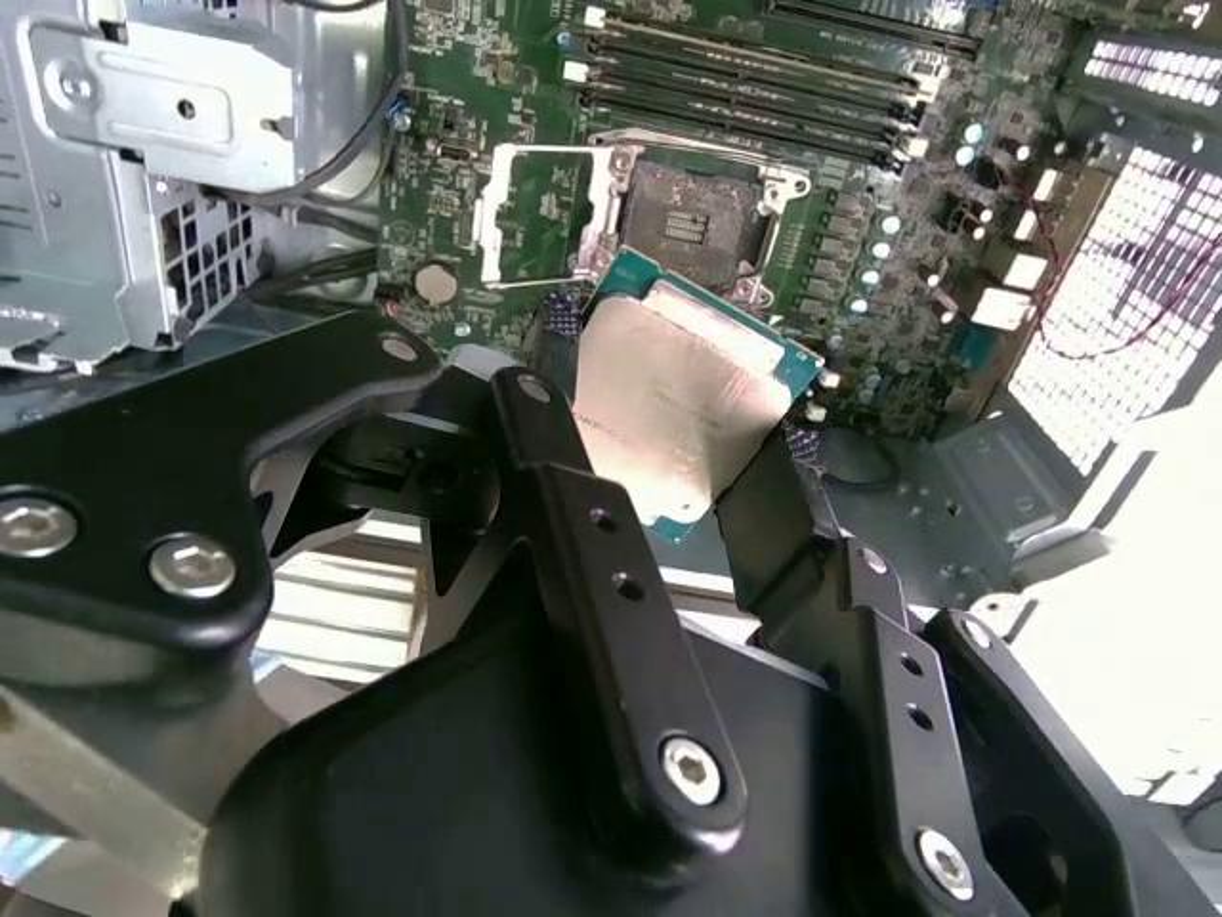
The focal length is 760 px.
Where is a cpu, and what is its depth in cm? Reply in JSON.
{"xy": [684, 390], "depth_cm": 14.1}
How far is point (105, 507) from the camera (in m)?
0.064
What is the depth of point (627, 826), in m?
0.058
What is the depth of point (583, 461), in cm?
10.0
